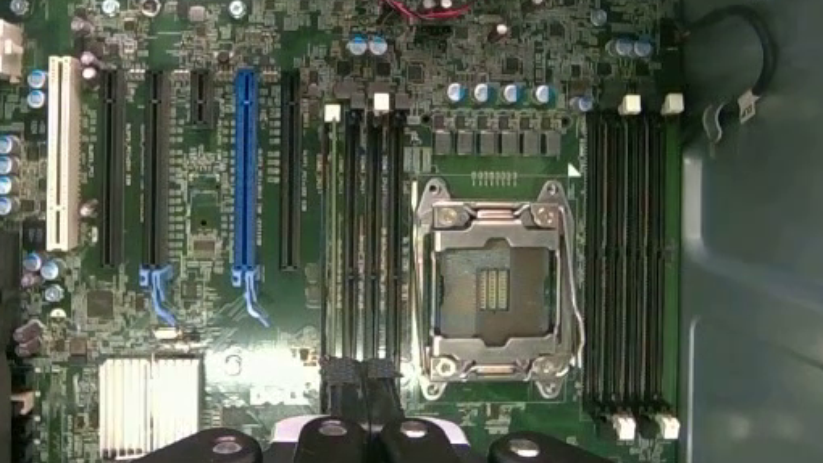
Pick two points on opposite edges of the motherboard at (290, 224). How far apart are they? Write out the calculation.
Physical size ≈ 31.0 cm
Edges: (18, 232), (676, 215)
Apparent size = √((676 − 18)² + (232 − 215)²) = 658 px
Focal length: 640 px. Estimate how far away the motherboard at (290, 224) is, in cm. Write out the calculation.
Distance = focal length × physical size ÷ apparent size = 640 × 31.0 ÷ 658 = 30.2 cm
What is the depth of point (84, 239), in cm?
29.4
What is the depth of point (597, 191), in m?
0.30
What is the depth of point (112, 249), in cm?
28.7
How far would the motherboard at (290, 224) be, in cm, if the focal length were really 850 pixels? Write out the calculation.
Distance = focal length × physical size ÷ apparent size = 850 × 31.0 ÷ 658 = 40.0 cm
